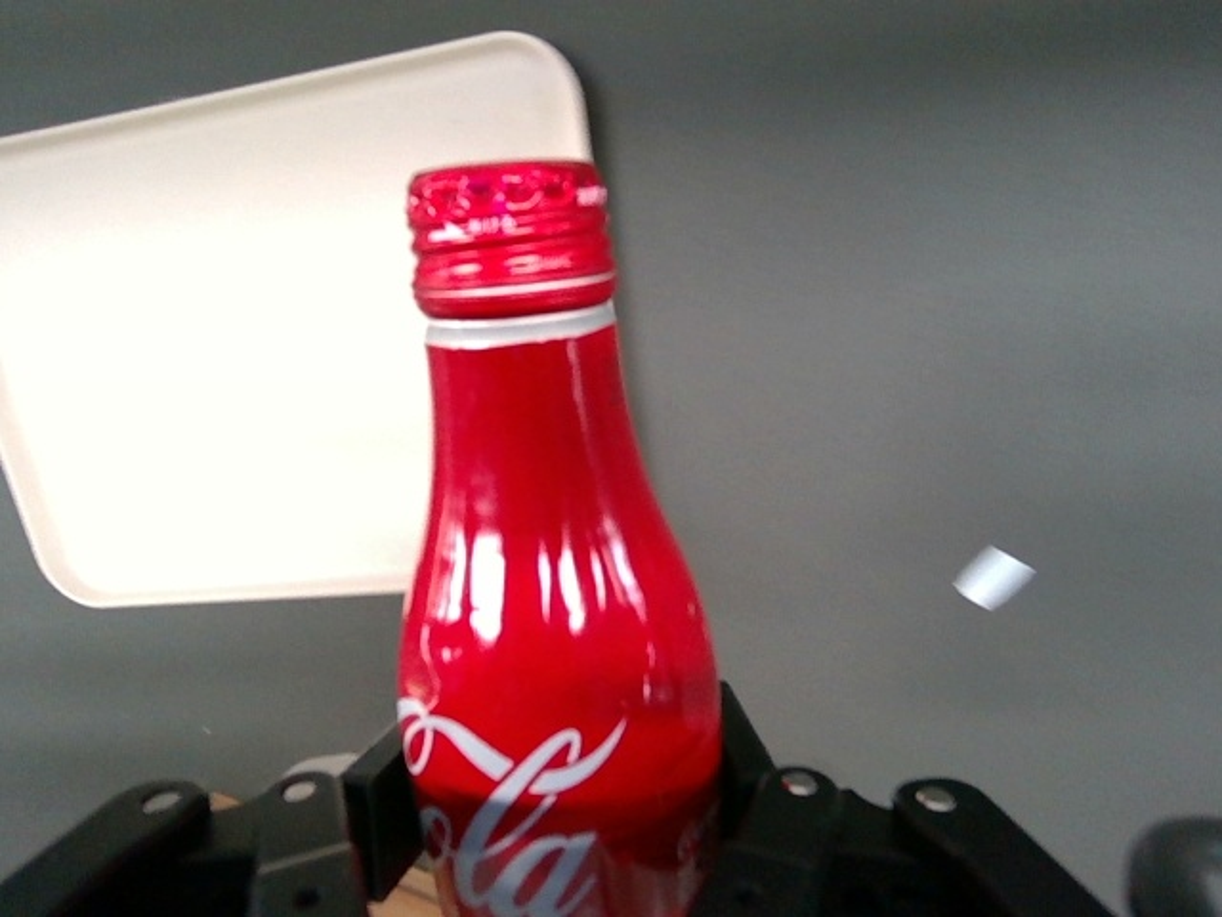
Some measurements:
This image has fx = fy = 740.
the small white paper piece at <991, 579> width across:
1 inch.
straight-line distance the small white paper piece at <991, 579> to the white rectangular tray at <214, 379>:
17 inches.
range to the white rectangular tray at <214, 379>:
16 inches.
